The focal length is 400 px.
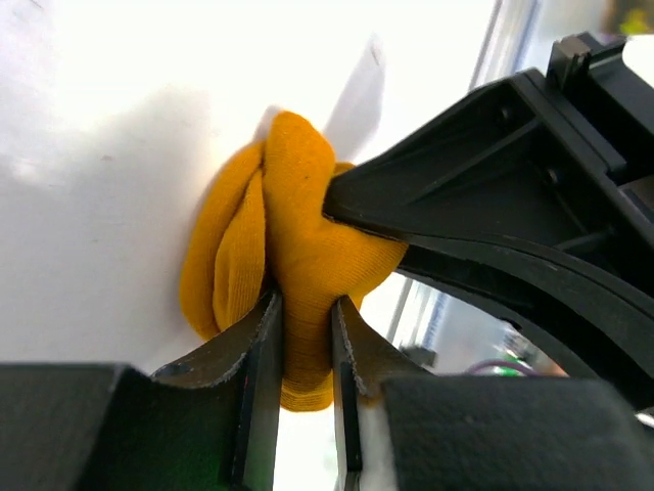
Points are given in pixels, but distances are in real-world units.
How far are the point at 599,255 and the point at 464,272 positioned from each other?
4.4cm

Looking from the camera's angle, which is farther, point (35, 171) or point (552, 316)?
point (552, 316)

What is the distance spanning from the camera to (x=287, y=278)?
0.420ft

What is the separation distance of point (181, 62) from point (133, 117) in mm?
22

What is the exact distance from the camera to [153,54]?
0.107 metres

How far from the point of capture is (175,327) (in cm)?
13.6

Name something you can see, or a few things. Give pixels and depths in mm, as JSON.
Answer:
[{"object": "bunched mustard sock", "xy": [307, 230], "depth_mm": 127}]

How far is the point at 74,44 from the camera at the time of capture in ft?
0.301

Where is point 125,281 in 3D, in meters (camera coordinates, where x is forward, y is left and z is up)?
(0.117, 0.059, -0.010)

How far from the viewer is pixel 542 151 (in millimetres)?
122

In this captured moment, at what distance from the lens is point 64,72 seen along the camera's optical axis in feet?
0.301

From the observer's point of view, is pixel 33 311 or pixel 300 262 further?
pixel 300 262

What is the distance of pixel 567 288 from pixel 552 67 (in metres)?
0.070

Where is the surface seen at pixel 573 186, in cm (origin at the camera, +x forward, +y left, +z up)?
(11.2, -7.0, 1.7)

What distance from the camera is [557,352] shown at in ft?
0.433

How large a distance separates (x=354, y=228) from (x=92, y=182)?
0.081 meters

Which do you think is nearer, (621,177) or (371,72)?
(621,177)

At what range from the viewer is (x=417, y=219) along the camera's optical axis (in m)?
0.130
